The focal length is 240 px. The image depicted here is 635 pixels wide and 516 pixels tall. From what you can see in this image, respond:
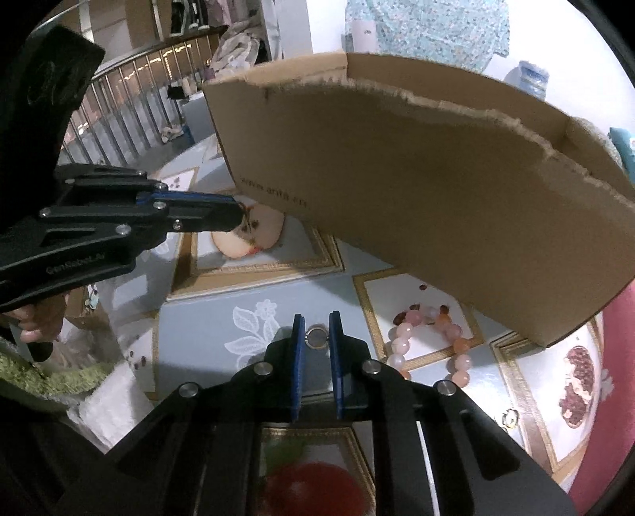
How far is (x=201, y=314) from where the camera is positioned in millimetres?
162

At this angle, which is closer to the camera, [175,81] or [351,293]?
[351,293]

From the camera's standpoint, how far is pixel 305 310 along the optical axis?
15.6 cm

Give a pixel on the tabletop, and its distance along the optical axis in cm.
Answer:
(199,330), 15.5 cm

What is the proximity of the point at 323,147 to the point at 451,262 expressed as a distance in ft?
0.315

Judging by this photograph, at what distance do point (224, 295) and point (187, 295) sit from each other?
0.035 meters

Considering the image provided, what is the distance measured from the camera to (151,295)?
0.175 meters

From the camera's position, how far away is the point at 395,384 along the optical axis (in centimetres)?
7.3

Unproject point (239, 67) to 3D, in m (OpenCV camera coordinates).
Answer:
(-0.523, -1.366, 1.228)

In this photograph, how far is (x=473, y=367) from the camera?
0.115 metres

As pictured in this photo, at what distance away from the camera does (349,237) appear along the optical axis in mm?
175

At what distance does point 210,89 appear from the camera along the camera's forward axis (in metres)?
0.134

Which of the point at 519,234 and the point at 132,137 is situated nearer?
the point at 519,234

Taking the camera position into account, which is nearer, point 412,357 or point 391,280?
point 412,357

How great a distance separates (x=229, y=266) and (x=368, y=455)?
0.162 metres

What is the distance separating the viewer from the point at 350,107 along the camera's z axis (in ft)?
0.307

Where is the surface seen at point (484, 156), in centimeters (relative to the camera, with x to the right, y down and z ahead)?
(6.5, -4.1, 7.1)

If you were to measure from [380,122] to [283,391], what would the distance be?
11.3 cm

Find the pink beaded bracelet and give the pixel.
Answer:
[433, 341]

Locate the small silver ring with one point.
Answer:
(316, 336)
